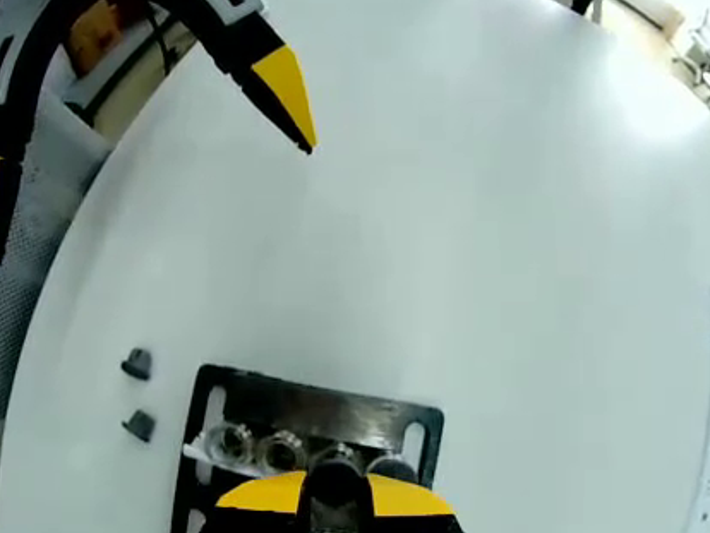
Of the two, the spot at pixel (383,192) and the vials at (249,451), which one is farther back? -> I'd go with the spot at pixel (383,192).
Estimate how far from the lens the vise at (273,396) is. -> 0.145 m, roughly.
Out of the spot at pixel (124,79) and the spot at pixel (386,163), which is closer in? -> Closer: the spot at pixel (386,163)
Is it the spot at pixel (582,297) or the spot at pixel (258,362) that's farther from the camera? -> The more distant is the spot at pixel (582,297).
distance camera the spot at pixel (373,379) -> 0.191 m, roughly.
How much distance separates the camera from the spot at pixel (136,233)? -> Approximately 0.211 m.
